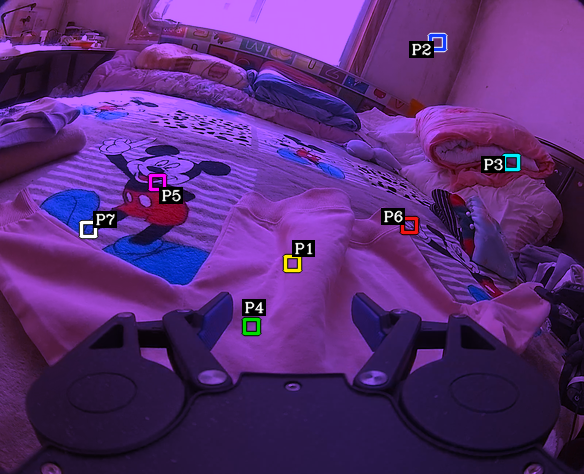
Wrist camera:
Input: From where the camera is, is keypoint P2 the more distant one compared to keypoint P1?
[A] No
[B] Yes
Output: B
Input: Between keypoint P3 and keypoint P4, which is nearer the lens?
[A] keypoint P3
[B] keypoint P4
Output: B
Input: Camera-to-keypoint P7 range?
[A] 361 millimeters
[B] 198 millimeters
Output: B
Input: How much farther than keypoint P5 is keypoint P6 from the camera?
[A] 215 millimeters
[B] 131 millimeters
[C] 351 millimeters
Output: A
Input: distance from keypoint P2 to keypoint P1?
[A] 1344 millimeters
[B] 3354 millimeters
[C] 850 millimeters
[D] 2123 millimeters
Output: D
